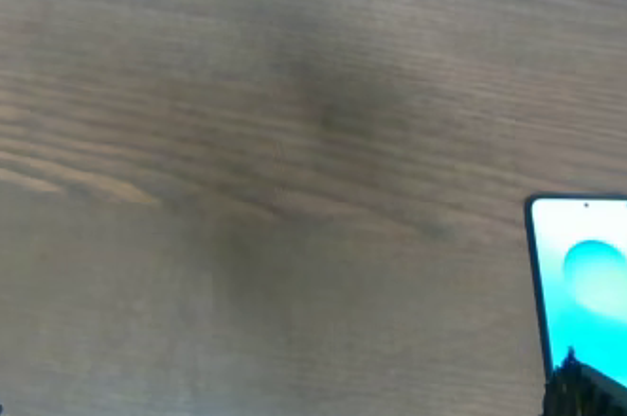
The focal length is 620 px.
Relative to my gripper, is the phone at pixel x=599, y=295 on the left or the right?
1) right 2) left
1
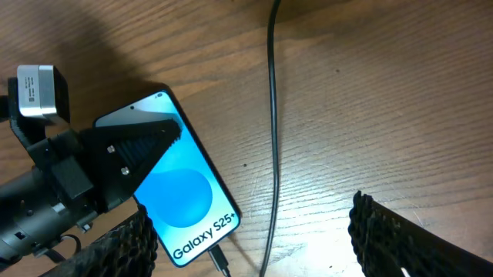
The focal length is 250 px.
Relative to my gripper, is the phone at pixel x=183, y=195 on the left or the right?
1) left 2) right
1
